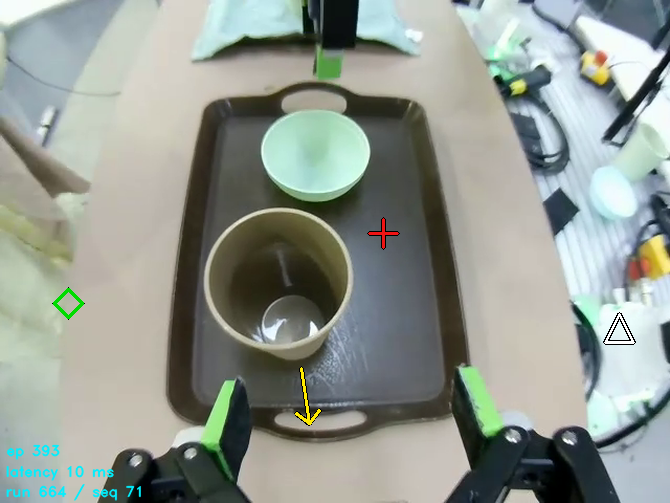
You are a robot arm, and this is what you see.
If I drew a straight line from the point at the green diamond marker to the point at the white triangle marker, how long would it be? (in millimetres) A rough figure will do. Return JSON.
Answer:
{"answer_mm": 749}
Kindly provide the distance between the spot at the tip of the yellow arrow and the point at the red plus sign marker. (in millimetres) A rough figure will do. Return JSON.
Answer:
{"answer_mm": 214}
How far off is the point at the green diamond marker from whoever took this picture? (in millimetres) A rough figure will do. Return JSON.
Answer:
{"answer_mm": 362}
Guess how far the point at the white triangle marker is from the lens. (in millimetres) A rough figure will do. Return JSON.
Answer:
{"answer_mm": 458}
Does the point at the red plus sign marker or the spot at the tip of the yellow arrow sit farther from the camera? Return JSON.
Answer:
{"answer": "point at the red plus sign marker"}
